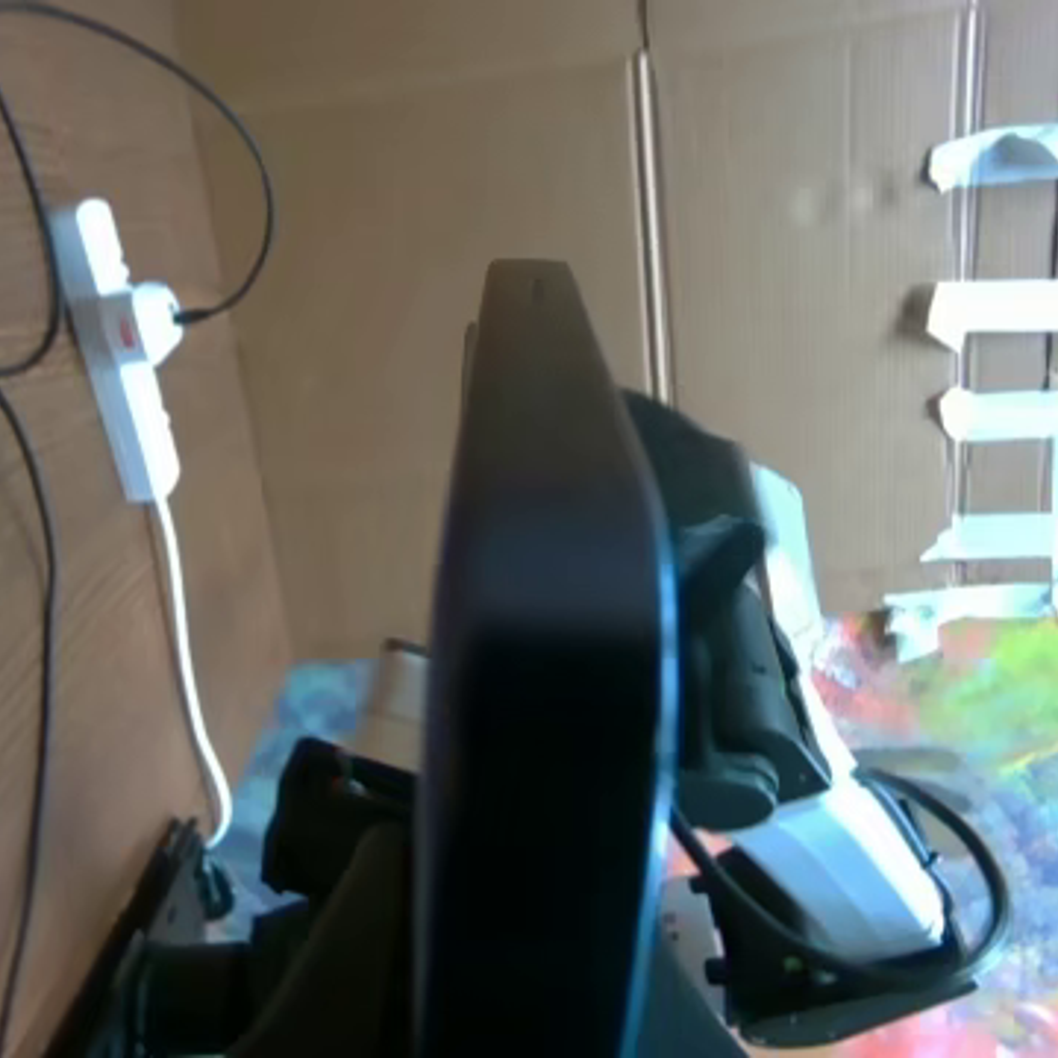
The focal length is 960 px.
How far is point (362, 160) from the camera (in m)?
0.957
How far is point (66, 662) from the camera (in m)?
0.584
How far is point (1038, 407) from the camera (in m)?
1.001
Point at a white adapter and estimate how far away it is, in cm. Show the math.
Pixel: (127, 324)
Opposite edges: (91, 202), (176, 480)
Span in the image = sqrt((176 - 91)**2 + (480 - 202)**2) = 291 px
Physical span ~ 20.5 cm
Depth = focal length * physical span / span in the image = 960 * 20.5 / 291 = 67.6 cm
